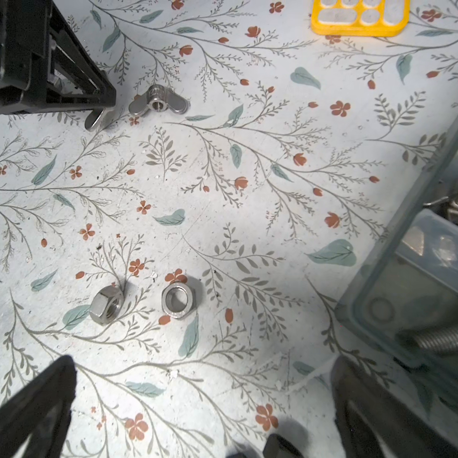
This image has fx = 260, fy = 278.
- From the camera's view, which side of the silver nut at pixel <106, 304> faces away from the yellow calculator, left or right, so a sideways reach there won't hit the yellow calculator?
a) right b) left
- b)
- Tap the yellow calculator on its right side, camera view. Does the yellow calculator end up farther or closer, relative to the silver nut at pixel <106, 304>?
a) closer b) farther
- a)
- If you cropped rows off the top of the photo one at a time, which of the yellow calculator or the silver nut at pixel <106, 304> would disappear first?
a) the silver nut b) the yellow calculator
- b)
